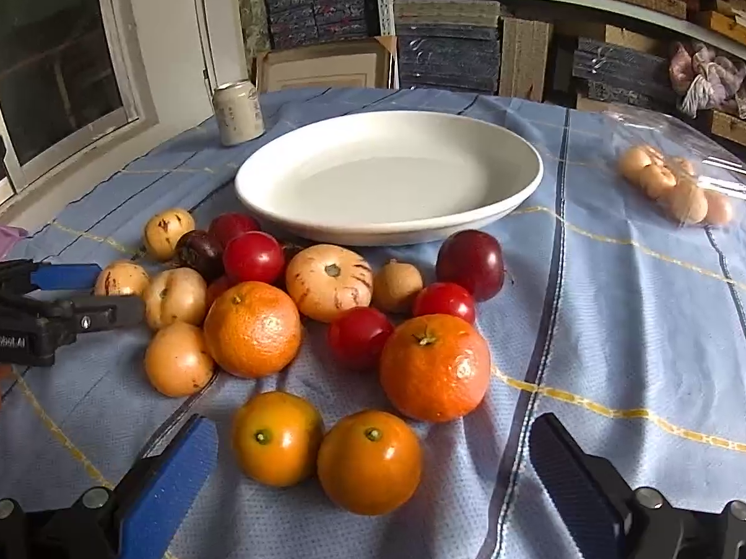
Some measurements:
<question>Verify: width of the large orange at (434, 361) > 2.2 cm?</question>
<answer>yep</answer>
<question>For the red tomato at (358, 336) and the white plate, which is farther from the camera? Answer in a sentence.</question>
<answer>The white plate is further.</answer>
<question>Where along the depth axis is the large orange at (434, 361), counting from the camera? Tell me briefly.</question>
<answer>Close to 14.0 cm.</answer>
